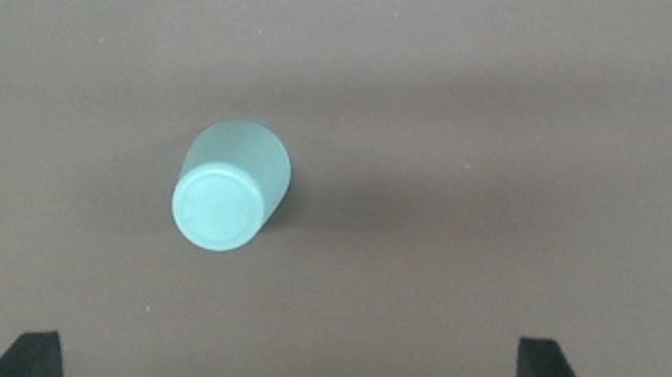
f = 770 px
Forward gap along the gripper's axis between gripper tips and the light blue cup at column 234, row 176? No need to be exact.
30 centimeters.

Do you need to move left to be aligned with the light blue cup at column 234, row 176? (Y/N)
Y.

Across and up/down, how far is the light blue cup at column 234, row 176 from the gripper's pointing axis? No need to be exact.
Left: 5 centimeters; down: 4 centimeters.

